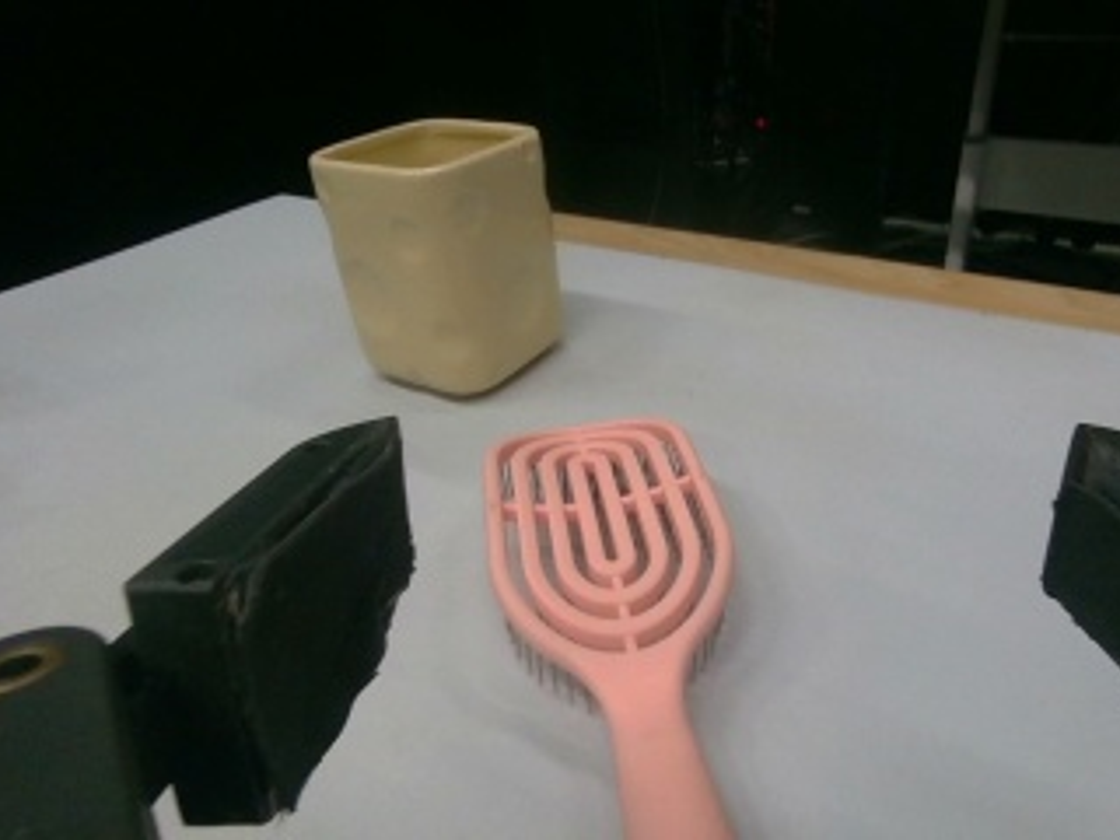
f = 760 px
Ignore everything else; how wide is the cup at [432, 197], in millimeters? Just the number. 100
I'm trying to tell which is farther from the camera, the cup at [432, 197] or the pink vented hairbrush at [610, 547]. cup
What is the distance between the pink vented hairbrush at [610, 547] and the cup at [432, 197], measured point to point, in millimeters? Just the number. 165
